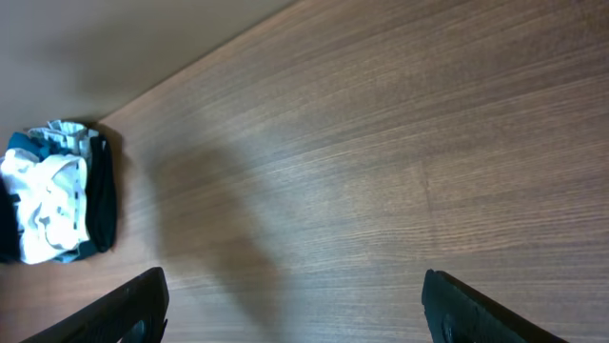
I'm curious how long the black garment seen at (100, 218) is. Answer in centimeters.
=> about 24 centimetres
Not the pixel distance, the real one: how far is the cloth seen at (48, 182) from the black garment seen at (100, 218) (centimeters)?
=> about 10 centimetres
